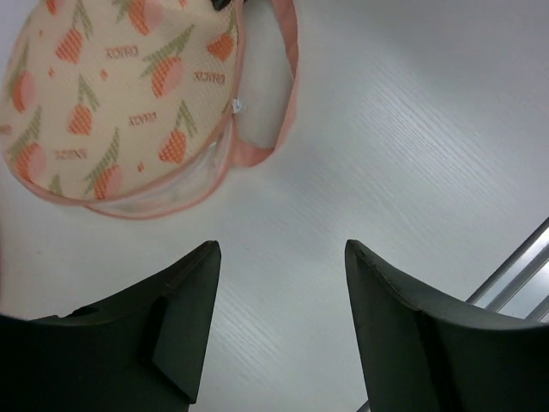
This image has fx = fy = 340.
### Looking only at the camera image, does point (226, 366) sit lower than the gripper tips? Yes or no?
yes

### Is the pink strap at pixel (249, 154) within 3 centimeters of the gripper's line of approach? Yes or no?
no

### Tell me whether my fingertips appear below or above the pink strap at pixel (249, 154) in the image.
below

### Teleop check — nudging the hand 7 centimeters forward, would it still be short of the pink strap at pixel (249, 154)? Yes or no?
yes

